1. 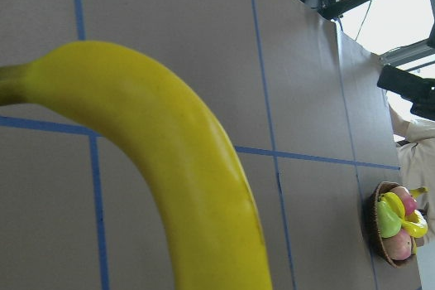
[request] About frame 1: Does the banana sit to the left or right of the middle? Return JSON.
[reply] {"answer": "left"}
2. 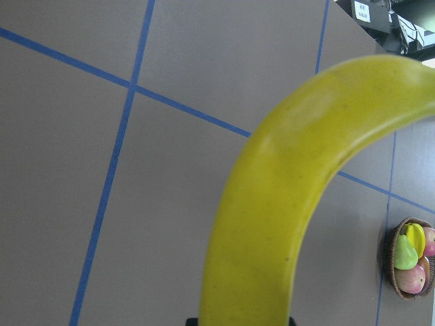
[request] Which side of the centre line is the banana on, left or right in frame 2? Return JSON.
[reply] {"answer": "right"}
